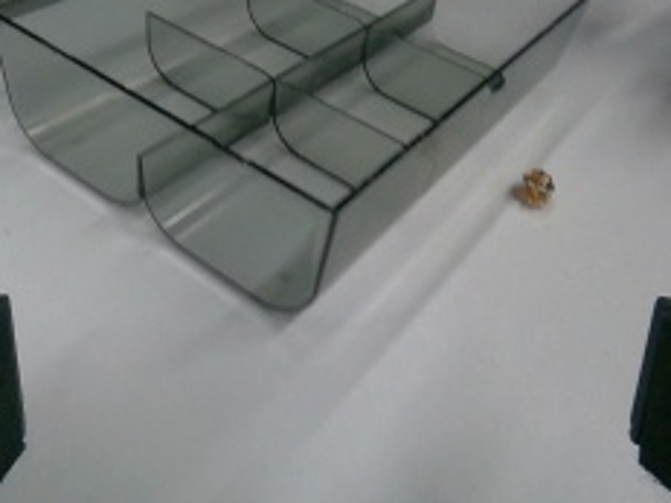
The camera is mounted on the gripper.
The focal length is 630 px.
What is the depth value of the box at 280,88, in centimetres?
It's roughly 21.3cm from the lens.
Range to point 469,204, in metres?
Point 469,204 sits about 0.226m away.
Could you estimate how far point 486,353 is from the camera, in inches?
Somewhere near 7.1in.
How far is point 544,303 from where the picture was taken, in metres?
Maybe 0.199m.
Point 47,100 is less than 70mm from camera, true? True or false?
false
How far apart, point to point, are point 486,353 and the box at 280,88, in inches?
I get 4.2in.
